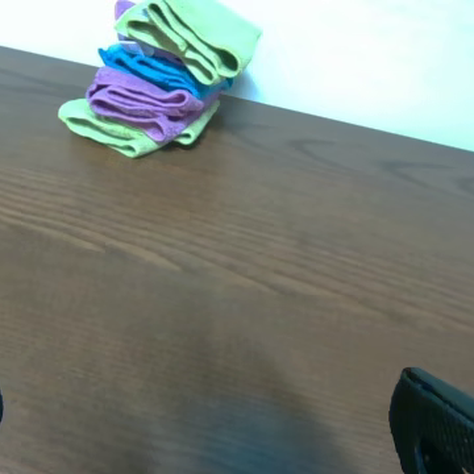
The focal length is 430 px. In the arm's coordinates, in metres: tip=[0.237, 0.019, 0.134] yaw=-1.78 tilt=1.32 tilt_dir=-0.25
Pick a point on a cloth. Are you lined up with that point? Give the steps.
Cloth: pixel (194, 28)
Where the gripper would land if it went straight down: below the image
Error right in the image ≈ 0.003 m
Error up in the image ≈ 0.386 m
Image right, in the arm's axes = (cos(yaw), sin(yaw)) = (cos(-1.78), sin(-1.78)) = (-0.208, -0.978)
Image up, in the arm's axes = (-sin(yaw), cos(yaw)) = (0.978, -0.208)
Move = error right · image right + error up · image up = 0.003 · (-0.208, -0.978) + 0.386 · (0.978, -0.208) = (0.377, -0.083) m
Target = tip + move = (0.237, 0.019) + (0.377, -0.083) = (0.614, -0.064) m
Distance to move = √(0.377² + (-0.083)²) = 0.386 m
Lined up (within 0.02 m)? 0.386 ≥ 0.02, so no
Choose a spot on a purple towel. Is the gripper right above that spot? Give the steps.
Purple towel: pixel (129, 100)
Where the gripper would land if it went straight down: below the image
Error right in the image ≈ -0.051 m
Error up in the image ≈ 0.369 m
Image right, in the arm's axes = (cos(yaw), sin(yaw)) = (cos(-1.78), sin(-1.78)) = (-0.208, -0.978)
Image up, in the arm's axes = (-sin(yaw), cos(yaw)) = (0.978, -0.208)
Move = error right · image right + error up · image up = -0.051 · (-0.208, -0.978) + 0.369 · (0.978, -0.208) = (0.371, -0.027) m
Target = tip + move = (0.237, 0.019) + (0.371, -0.027) = (0.608, -0.008) m
Distance to move = √(0.371² + (-0.027)²) = 0.372 m
Lined up (within 0.02 m)? 0.372 ≥ 0.02, so no
